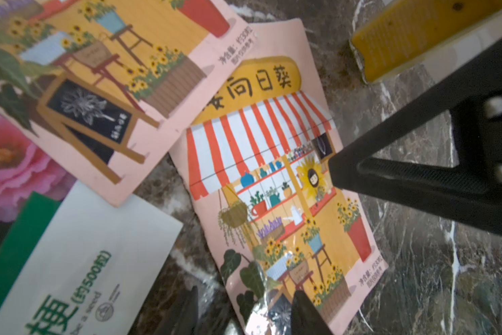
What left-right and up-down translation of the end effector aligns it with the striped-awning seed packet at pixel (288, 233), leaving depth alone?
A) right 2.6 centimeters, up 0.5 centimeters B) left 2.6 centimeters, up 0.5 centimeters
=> A)
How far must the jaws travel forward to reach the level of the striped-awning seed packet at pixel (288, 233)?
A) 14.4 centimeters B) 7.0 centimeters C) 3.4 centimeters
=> C)
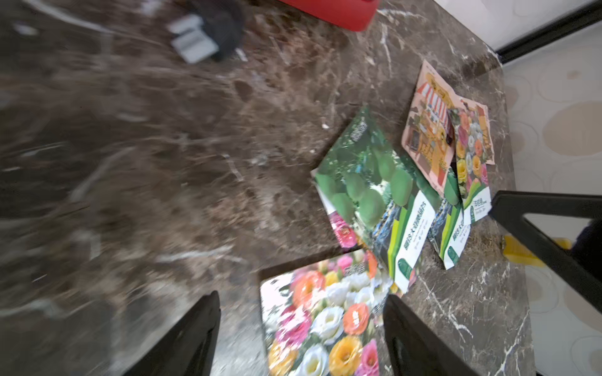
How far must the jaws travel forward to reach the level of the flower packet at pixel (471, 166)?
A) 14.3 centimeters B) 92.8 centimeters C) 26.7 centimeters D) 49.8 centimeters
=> C)
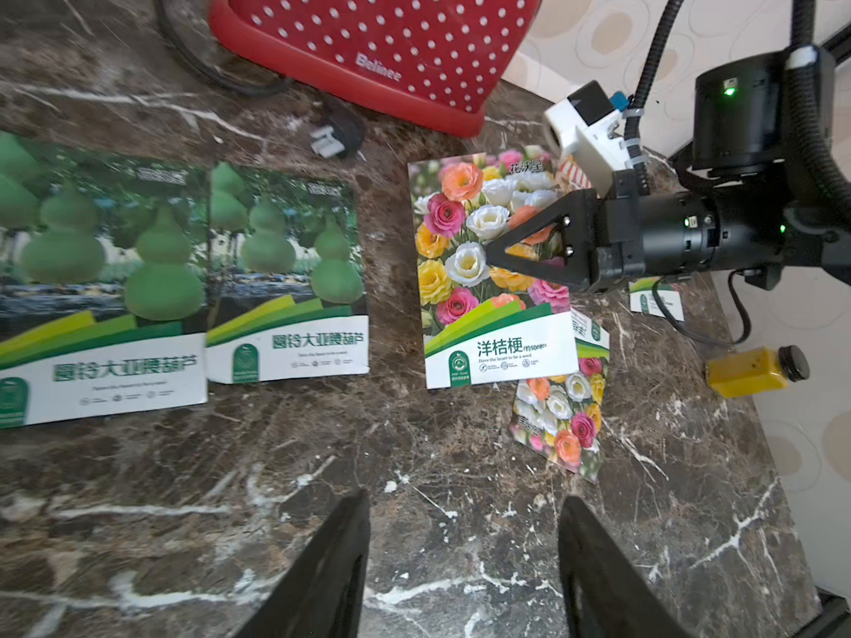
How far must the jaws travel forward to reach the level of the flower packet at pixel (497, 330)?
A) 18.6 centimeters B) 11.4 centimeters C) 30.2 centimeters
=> A)
